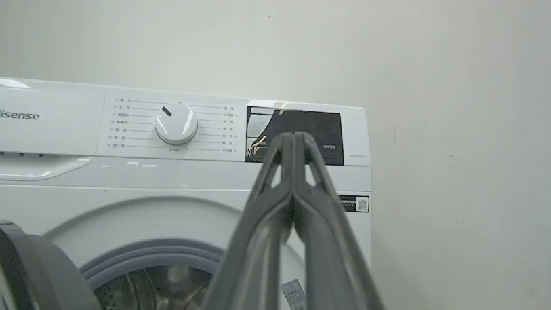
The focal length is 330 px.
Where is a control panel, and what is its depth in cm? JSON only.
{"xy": [162, 125], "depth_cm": 45.2}
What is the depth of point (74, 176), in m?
0.416
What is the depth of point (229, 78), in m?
1.045
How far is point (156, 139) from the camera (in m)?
0.456
